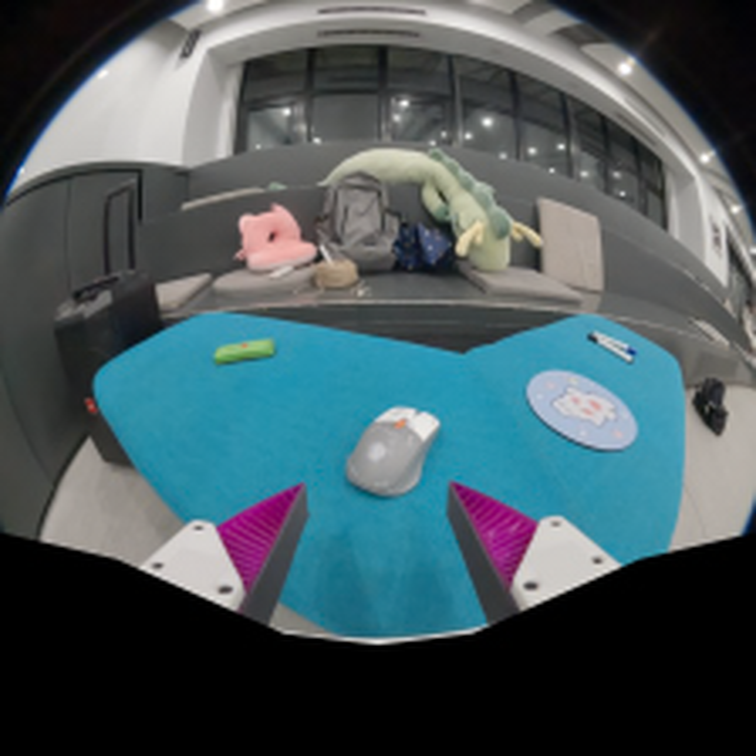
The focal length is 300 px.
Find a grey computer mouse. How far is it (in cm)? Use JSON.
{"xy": [389, 457], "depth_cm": 25.6}
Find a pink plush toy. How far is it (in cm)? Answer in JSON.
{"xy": [271, 241], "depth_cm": 112.2}
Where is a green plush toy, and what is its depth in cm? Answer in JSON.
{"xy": [453, 194], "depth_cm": 102.8}
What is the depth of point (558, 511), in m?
0.22
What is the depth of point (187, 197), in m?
1.37
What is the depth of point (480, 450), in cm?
30.2
